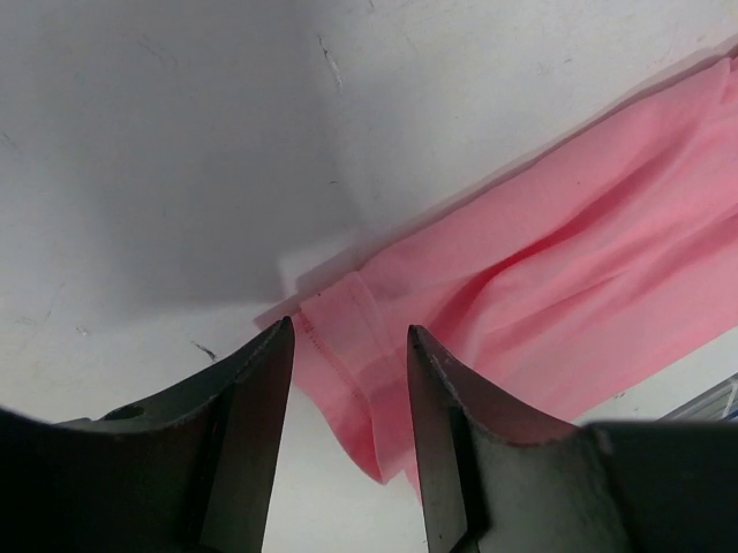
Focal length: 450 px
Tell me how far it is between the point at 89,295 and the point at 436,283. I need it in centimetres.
11.7
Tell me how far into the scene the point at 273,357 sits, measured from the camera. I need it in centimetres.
12.0
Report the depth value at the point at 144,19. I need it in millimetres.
101
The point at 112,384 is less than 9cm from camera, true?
no
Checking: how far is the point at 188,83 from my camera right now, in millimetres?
111
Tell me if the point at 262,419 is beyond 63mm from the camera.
yes
